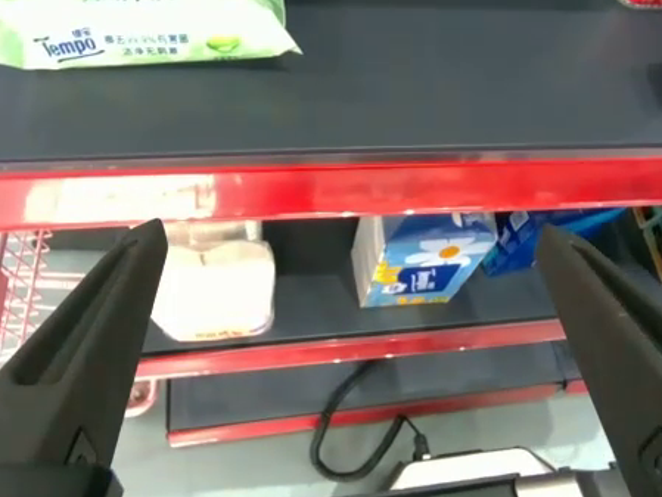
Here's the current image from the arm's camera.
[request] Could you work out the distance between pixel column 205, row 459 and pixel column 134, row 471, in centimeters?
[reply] 15.4 centimeters
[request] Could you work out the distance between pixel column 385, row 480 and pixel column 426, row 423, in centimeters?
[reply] 15.7 centimeters
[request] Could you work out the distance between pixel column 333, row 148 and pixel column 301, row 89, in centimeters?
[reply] 5.5 centimeters
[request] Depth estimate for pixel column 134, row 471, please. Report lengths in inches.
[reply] 40.7 inches
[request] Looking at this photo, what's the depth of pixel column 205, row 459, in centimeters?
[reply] 106.0 centimeters
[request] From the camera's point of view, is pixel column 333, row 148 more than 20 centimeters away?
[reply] yes
